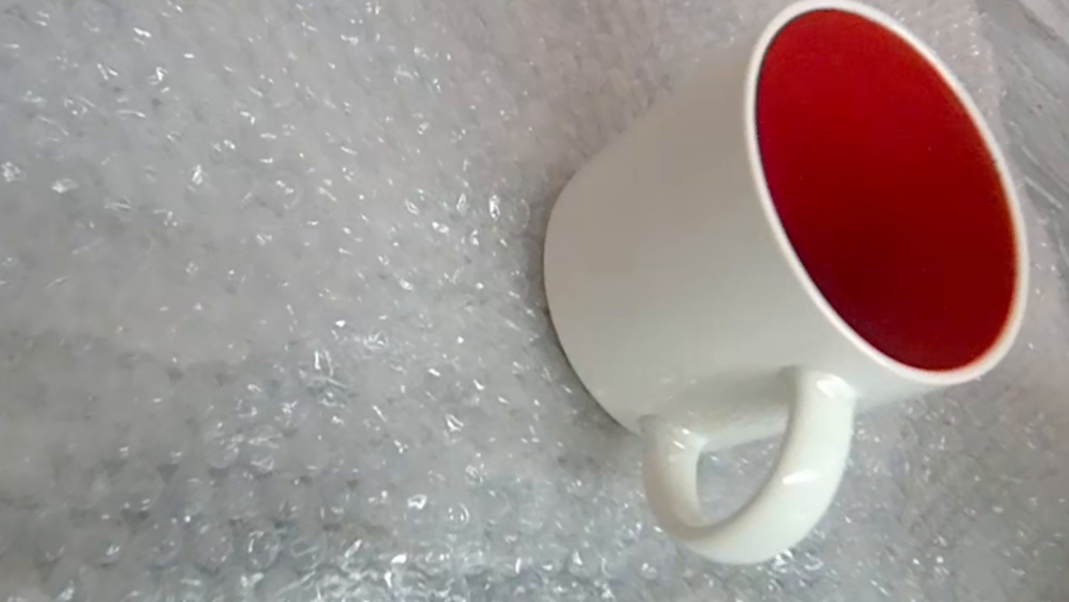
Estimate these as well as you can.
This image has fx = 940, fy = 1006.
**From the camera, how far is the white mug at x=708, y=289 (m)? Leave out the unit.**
0.209

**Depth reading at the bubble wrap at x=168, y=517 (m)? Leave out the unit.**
0.194

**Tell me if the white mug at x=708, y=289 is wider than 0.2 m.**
no

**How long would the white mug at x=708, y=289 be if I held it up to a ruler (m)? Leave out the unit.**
0.116

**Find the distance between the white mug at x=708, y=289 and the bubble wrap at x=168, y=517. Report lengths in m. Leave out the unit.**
0.125

